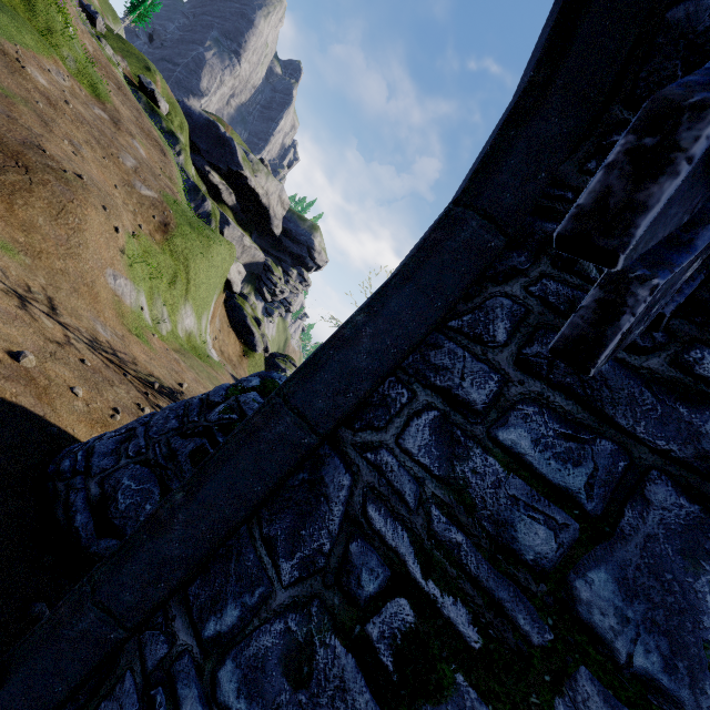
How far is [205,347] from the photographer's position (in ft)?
85.0

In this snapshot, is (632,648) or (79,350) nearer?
(632,648)

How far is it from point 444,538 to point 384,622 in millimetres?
402

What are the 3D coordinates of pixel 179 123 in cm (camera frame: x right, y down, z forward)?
(-2676, -3520, 5403)

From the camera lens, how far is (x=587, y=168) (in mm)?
1776

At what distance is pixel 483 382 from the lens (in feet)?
5.69

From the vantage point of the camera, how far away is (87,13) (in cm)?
4338

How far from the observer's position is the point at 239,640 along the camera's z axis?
5.28 ft

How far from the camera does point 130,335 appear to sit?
12.6 metres

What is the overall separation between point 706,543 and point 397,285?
1573 mm

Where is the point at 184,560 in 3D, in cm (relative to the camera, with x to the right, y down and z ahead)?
(-87, 105, 180)

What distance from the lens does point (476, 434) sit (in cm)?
163

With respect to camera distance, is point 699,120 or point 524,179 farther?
point 524,179

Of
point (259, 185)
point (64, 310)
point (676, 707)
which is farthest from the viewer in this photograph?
point (259, 185)

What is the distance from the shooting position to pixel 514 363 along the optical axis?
5.60 ft

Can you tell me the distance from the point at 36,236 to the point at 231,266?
22.1 meters

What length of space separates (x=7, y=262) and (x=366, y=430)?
11068 millimetres

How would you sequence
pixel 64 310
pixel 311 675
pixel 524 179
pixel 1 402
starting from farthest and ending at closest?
pixel 64 310 → pixel 1 402 → pixel 524 179 → pixel 311 675

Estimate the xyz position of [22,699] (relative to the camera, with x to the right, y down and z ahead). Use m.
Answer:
(-1.61, 1.67, 1.72)

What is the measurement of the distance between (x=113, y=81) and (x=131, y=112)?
5089 millimetres

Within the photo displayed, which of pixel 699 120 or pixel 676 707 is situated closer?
pixel 699 120

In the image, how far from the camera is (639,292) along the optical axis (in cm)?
104

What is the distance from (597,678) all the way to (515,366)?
3.69ft
